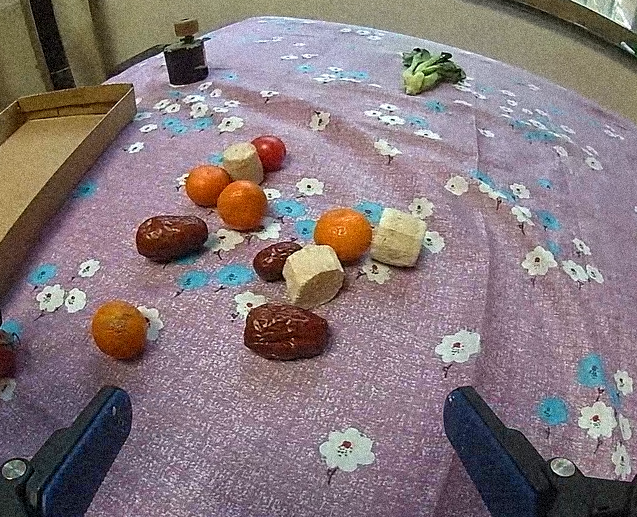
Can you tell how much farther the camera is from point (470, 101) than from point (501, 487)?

37 centimetres

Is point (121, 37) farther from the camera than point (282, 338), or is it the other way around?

point (121, 37)

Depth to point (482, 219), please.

27 centimetres

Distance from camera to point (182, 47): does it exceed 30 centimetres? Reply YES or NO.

YES

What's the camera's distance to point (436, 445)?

16 centimetres

